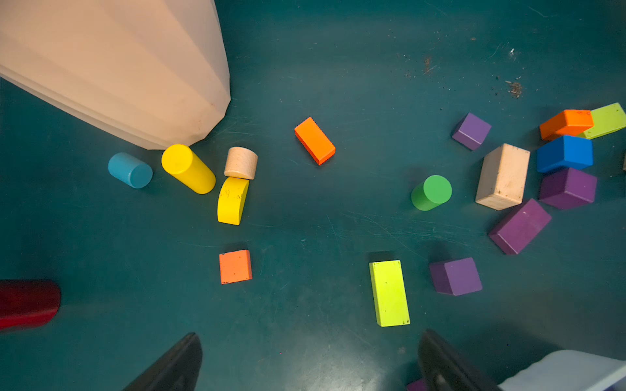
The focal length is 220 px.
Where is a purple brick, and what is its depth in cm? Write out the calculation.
Location: (527, 220)
Endpoints: (499, 247), (541, 207)
Apparent size = √((541 - 499)² + (247 - 207)²) = 58 px
True size ≈ 6.1 cm
Depth = focal length · true size / apparent size = 220 · 6.1 / 58 = 23.1 cm
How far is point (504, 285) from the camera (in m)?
0.238
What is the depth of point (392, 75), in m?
0.291
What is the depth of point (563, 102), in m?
0.283
